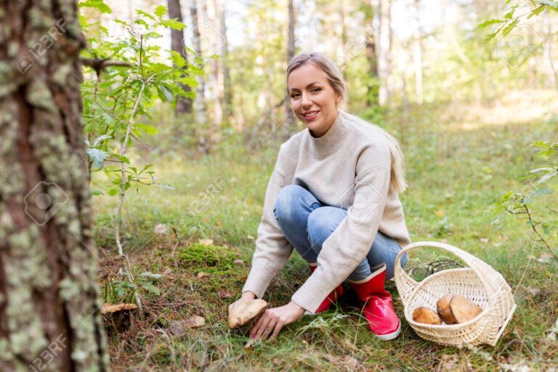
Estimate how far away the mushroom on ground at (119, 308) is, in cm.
167.0
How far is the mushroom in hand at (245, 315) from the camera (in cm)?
167.6
